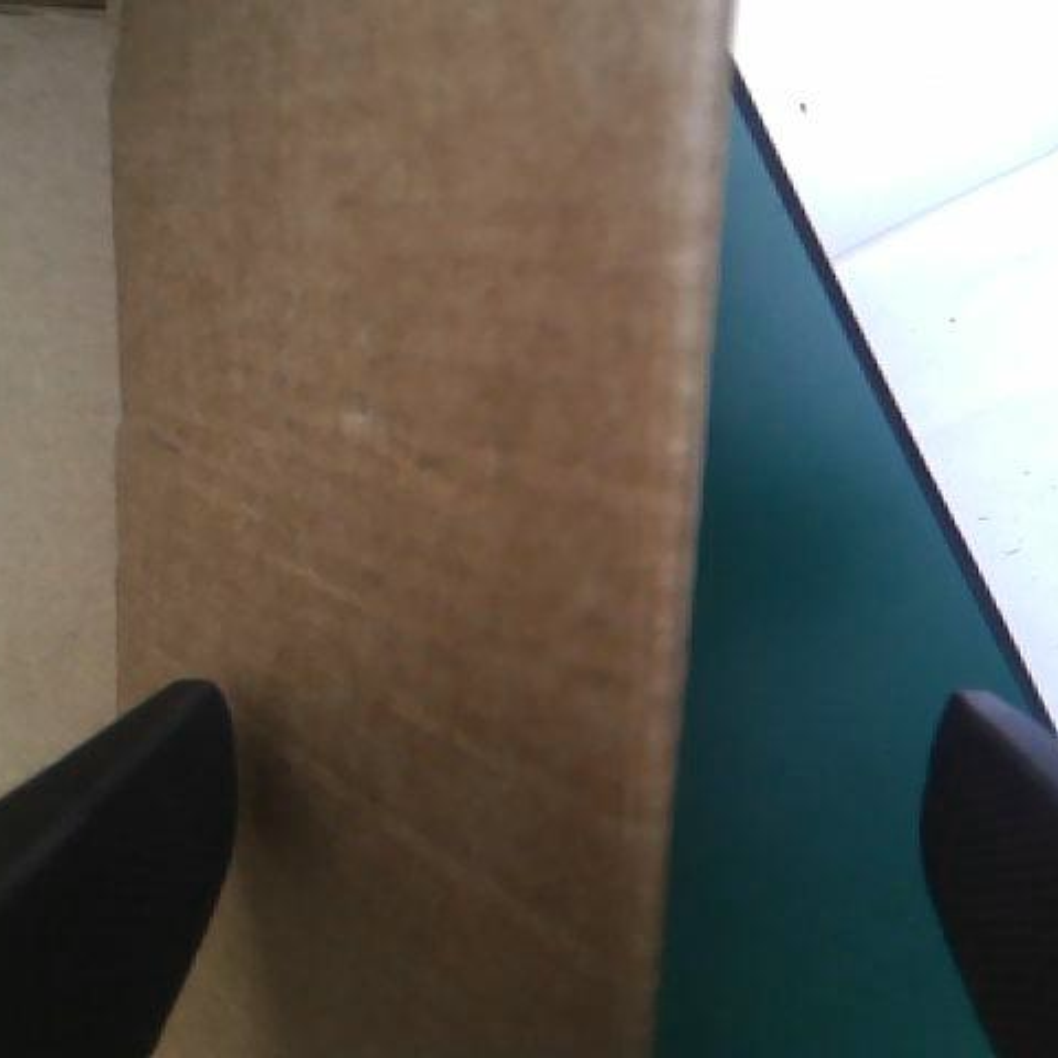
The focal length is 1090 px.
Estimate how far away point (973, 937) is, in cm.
11.0
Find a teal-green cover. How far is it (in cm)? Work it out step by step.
Location: (840, 622)
Edge pixels: (699, 571), (982, 594)
Span in pixels = √((982 - 699)² + (594 - 571)²) = 284 px
Real span ≈ 5.1 cm
Depth = focal length × real span / span in pixels = 1090 × 5.1 / 284 = 19.6 cm
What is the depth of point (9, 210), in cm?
18.1
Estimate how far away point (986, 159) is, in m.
0.264
